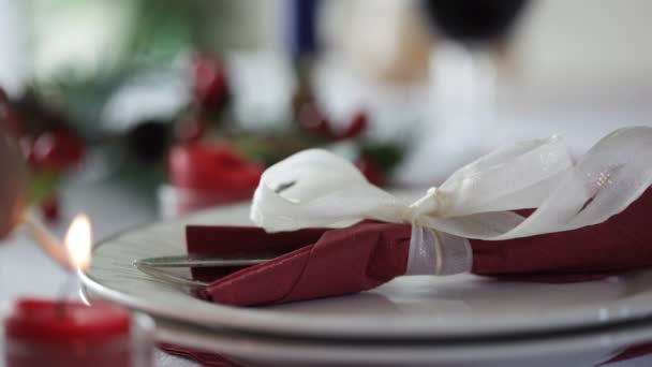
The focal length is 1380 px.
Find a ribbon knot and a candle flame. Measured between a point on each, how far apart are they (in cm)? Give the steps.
Ribbon knot: at (423, 207), depth ≈ 48.7 cm
Candle flame: at (79, 241), depth ≈ 41.7 cm
Difference across the image ≈ 10.9 cm
Depth difference = 48.7 − 41.7 = 7.0 cm
Distance = √(difference across the image² + depth difference²) = √(10.9² + 7.0²) = 13.0 cm
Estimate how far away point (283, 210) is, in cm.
49.8
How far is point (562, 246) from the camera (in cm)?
49.3
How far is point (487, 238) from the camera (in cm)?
48.0
